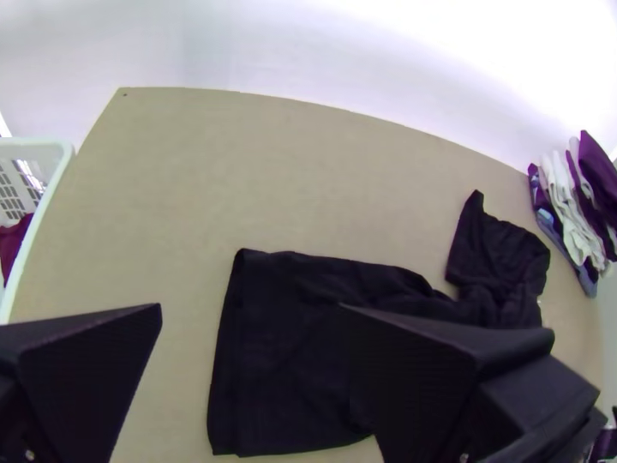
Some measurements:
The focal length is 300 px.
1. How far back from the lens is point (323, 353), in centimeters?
26.8
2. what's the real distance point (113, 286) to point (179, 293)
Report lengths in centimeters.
7.3
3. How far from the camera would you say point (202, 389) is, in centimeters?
23.1
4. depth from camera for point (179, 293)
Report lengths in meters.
0.270
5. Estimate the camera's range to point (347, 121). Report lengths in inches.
18.9
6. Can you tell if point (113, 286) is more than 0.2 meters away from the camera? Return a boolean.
True
